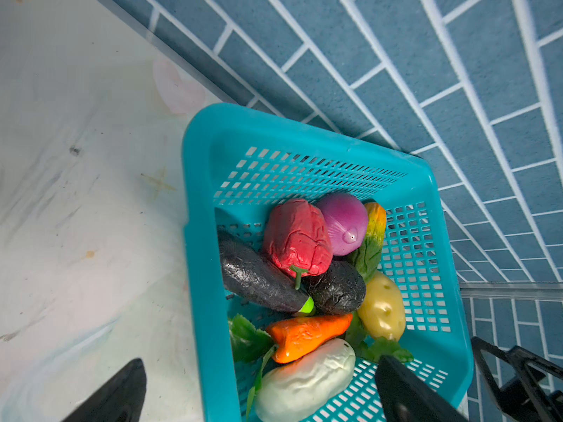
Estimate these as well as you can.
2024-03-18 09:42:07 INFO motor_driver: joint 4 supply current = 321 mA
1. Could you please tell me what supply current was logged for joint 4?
321 mA
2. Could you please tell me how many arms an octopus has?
Eight arms
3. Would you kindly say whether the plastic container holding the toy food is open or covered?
It is open at the top, with no lid on it.
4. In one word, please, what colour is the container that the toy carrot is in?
Teal
5. Along the viewing direction, how far away is the teal perforated plastic basket at x=202, y=219? Roughly is fine.
Roughly 0.12m
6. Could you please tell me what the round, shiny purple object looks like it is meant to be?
A toy onion
